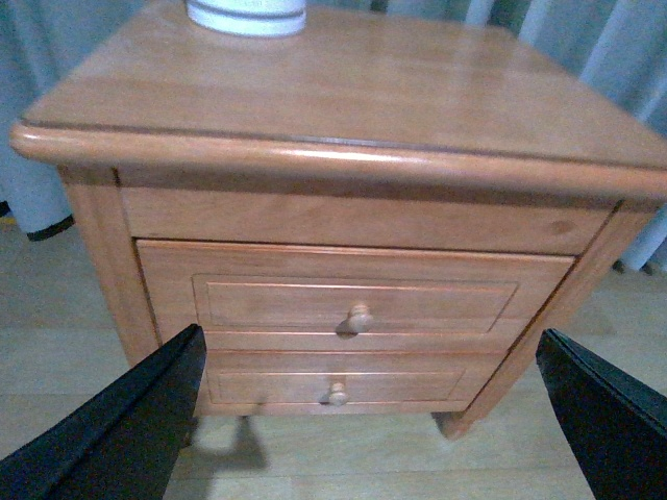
- Measure the straight-line distance from the point at (304, 276) to the point at (521, 18).
a: 5012 millimeters b: 2345 millimeters c: 513 millimeters d: 1097 millimeters
- c
- Measure the straight-line distance from the point at (364, 376) to the point at (157, 240).
a: 268 millimeters b: 147 millimeters
- a
- Measure the straight-line distance from the point at (309, 228) to the point at (271, 388).
a: 240 millimeters b: 443 millimeters
- a
- camera to the point at (157, 240) distance pls
a: 307 millimeters b: 555 millimeters
- a
- From where this photo was taken, how far away is the point at (309, 228)?
a: 601 millimeters b: 1185 millimeters c: 304 millimeters d: 154 millimeters
- c
- Give me the range from the camera to the point at (521, 18).
a: 385 millimeters b: 579 millimeters
- b
